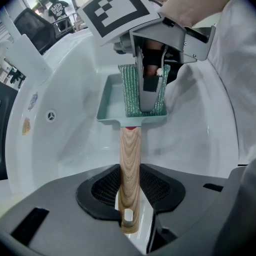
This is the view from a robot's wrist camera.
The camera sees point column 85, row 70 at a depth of 20.4 cm.
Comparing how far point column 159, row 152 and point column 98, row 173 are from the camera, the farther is point column 159, row 152.
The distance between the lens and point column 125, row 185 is 9.0 cm.
